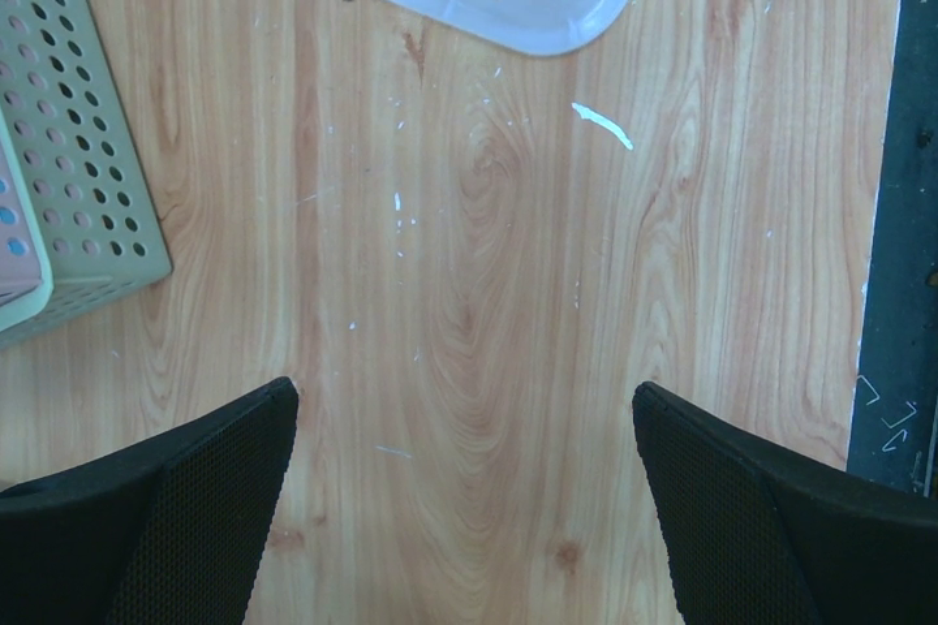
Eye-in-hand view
Input: What's the lateral misalignment of the basket seen at (59, 120) relative to the jaws? No need to be exact.
Output: 21 cm left
Input: Quick check: fingertips to the basket seen at (59, 120), along the approach axis, how far? No need to be exact.
Output: 17 cm
